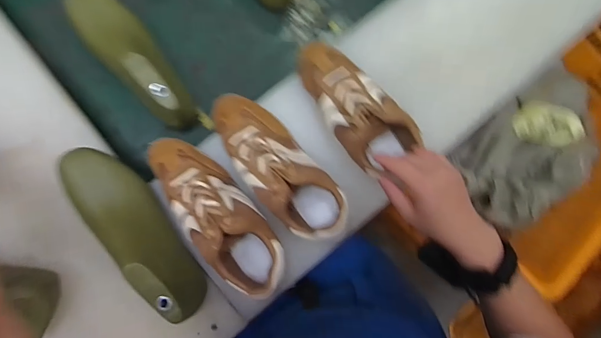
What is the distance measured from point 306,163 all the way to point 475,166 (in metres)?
0.482

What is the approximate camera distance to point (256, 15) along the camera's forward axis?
57.5 centimetres

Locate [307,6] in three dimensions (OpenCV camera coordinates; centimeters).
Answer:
(1.2, -28.3, 60.0)

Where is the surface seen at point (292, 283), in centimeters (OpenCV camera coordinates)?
(-1.1, 16.6, 50.0)

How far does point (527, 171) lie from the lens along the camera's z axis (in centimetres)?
79.8

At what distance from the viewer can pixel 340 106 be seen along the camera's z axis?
1.578 ft

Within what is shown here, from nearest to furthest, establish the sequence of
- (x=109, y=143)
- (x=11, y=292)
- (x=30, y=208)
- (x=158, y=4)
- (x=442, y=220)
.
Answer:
(x=442, y=220) → (x=11, y=292) → (x=30, y=208) → (x=109, y=143) → (x=158, y=4)

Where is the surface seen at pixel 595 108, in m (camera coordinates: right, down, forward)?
(0.764, -0.156, 0.894)

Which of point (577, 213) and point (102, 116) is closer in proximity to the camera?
point (102, 116)

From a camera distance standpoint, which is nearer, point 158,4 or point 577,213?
point 158,4

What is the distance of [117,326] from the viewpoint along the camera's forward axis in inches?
19.52

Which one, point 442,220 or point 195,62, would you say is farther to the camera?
point 195,62

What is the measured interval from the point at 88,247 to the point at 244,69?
1.192ft

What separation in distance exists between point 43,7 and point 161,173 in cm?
37.5

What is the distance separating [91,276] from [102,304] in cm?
4.3

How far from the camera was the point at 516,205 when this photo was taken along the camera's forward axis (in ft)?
2.329

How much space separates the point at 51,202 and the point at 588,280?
4.796ft

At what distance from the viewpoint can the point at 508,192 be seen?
71.1cm

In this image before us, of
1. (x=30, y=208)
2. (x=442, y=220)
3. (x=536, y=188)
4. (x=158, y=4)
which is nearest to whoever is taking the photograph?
(x=442, y=220)

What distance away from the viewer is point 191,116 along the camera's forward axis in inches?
21.71

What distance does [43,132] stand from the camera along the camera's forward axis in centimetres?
48.8

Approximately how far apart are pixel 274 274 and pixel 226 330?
0.441 ft

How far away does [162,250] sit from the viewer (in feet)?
1.441
